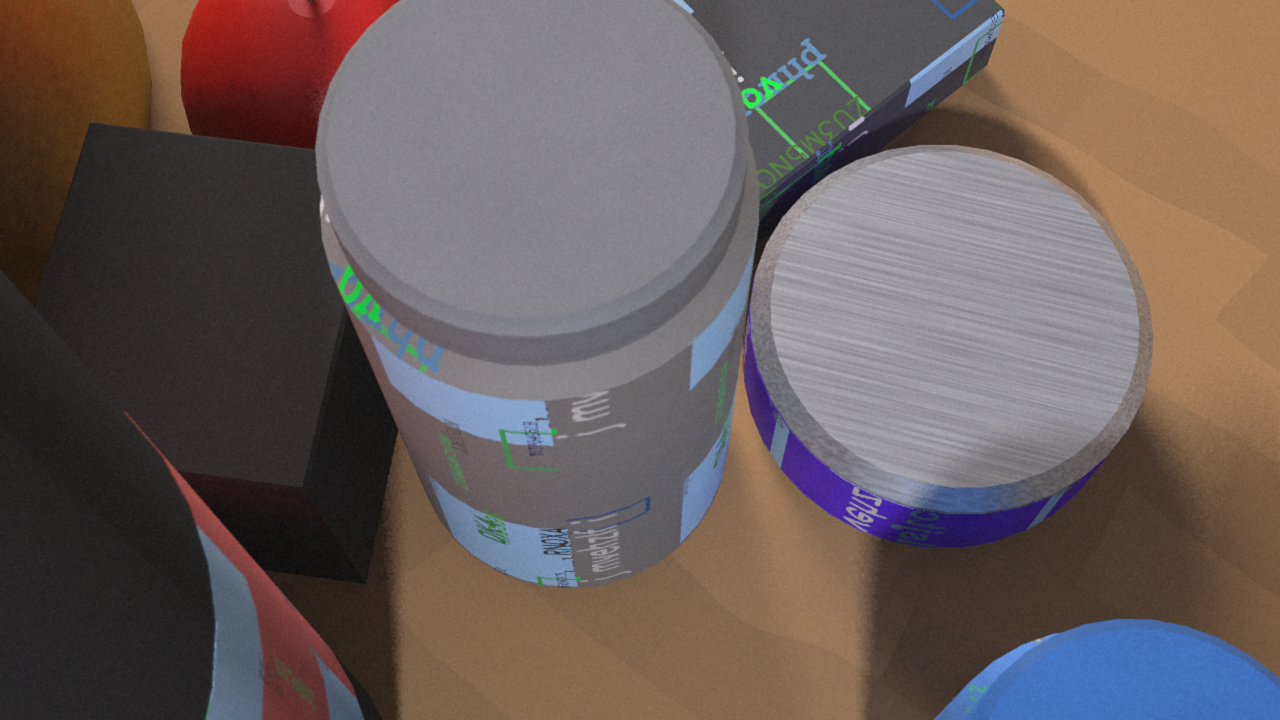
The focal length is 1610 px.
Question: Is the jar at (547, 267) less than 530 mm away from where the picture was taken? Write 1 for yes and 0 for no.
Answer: 1

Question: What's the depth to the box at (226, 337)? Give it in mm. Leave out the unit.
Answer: 301

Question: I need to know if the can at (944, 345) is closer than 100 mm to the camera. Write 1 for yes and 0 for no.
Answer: 0

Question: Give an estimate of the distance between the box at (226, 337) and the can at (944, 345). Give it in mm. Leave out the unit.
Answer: 144

